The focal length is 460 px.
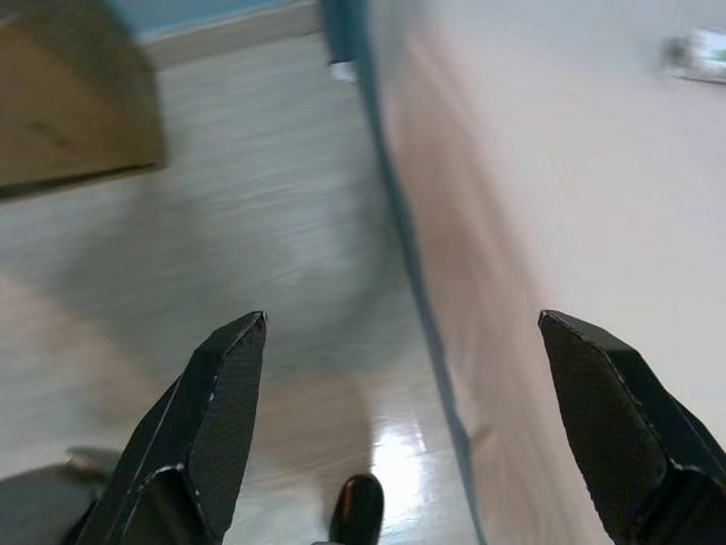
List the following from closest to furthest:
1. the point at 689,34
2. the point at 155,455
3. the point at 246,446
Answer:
the point at 155,455 < the point at 246,446 < the point at 689,34

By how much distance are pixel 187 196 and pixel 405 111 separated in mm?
515

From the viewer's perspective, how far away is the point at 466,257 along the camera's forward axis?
0.35m

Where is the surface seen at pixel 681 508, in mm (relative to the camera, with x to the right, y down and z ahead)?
(46, 35, 67)

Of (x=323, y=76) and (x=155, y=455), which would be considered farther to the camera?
(x=323, y=76)

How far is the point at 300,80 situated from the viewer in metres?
0.84

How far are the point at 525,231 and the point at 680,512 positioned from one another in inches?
9.21

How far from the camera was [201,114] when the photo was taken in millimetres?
838

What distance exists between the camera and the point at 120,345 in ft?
2.57

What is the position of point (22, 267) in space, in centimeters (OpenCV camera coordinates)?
(-59.9, 0.1, 80.3)

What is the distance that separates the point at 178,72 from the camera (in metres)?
0.85

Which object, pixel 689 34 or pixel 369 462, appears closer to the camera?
pixel 689 34

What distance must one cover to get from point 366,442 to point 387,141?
1.379 ft

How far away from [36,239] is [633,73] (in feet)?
3.01

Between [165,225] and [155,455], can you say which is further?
[165,225]

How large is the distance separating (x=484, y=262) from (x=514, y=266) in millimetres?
35

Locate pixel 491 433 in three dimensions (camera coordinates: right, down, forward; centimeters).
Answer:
(10.2, 13.2, 36.5)

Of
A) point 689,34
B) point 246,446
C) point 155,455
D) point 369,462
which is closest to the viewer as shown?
point 155,455

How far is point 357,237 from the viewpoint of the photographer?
31.01 inches

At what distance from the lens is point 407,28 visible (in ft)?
1.28

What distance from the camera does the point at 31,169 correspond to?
77.7 cm

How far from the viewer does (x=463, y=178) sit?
341 mm

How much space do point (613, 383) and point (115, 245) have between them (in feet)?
2.86
